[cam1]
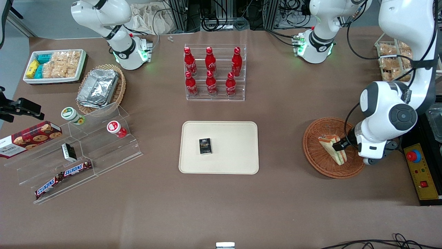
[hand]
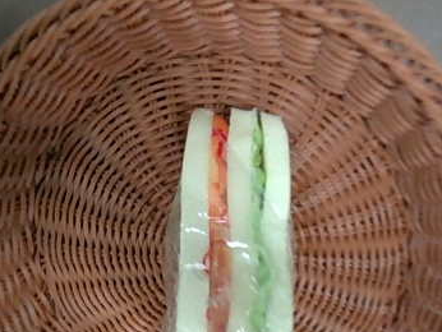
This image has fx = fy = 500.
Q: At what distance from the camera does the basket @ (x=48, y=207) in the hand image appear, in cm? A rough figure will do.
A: 29
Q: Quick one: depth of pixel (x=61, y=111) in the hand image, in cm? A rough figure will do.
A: 28
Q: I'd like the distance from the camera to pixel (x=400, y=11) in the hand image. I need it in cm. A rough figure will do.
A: 26
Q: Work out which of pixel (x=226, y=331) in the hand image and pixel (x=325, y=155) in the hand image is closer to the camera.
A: pixel (x=226, y=331) in the hand image
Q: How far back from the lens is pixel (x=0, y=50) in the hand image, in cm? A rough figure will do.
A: 24
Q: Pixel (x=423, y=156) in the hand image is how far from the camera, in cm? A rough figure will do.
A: 24
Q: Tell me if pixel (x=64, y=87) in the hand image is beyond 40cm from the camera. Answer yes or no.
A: no
